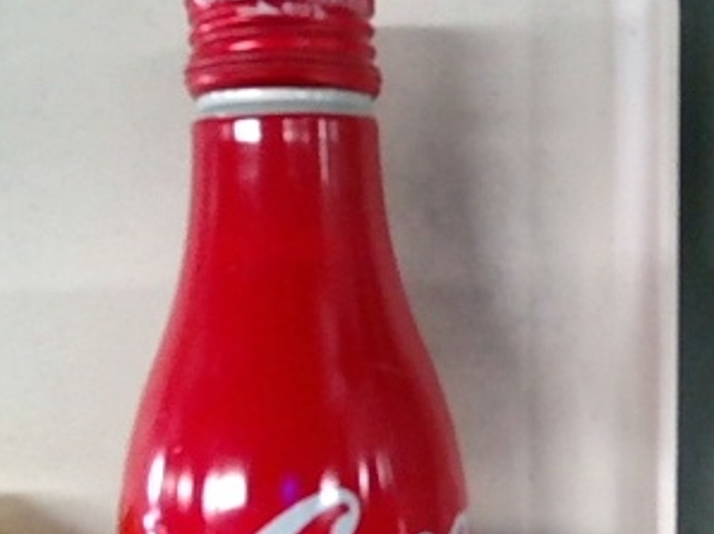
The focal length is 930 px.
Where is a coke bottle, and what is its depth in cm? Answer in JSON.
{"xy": [295, 494], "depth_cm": 11.9}
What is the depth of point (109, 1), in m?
0.172
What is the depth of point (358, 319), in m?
0.127
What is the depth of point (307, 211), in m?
0.127
